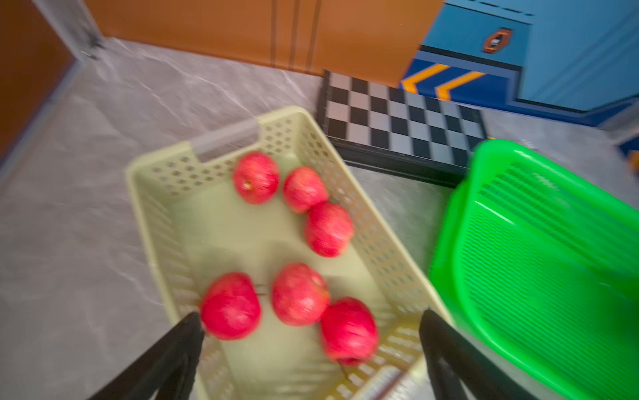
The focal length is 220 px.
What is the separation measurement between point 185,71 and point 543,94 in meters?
0.767

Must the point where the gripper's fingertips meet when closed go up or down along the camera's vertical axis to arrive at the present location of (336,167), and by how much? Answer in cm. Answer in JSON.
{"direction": "up", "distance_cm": 8.3}

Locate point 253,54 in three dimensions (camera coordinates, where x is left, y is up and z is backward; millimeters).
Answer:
(119, 266, -447)

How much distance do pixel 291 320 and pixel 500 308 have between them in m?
0.295

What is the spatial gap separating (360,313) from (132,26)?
1.900ft

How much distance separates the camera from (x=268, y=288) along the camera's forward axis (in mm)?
270

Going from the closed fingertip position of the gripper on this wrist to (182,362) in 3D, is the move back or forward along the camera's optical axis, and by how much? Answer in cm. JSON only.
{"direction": "back", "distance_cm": 1.7}

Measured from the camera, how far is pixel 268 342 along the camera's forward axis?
9.75 inches

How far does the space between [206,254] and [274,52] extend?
1.238 feet

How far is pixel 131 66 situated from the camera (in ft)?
1.249

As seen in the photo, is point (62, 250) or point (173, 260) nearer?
point (173, 260)

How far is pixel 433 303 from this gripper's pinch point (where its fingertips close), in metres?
0.172

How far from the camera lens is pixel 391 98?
404 millimetres

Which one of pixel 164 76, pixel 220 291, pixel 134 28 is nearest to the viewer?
pixel 220 291

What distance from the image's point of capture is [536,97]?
51.9 cm

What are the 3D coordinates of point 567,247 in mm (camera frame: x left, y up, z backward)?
(-407, -76, -356)

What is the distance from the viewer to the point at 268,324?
0.835 feet

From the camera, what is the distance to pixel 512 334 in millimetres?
296

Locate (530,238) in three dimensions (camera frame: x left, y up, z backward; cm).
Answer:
(-35.9, -6.5, -36.7)

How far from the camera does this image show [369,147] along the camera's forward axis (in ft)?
1.133

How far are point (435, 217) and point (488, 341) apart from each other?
0.619ft

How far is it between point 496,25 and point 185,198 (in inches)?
22.83

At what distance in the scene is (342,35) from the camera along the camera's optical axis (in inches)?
16.29

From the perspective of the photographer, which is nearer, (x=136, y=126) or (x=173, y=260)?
(x=173, y=260)

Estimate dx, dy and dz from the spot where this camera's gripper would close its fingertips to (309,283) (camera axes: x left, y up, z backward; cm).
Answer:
(0.3, -3.2, -13.2)

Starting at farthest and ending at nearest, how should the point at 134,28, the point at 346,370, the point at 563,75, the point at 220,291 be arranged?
1. the point at 563,75
2. the point at 134,28
3. the point at 346,370
4. the point at 220,291
